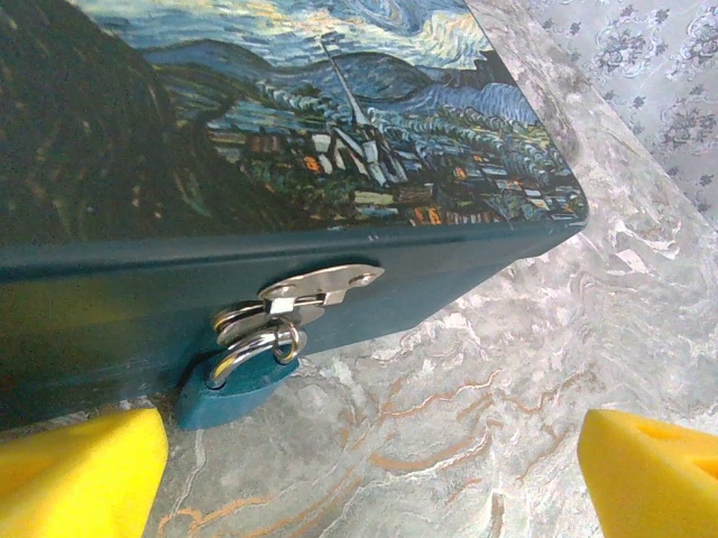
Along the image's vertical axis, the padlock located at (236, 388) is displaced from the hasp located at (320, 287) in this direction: down.
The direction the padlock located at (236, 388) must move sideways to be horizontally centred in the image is right.
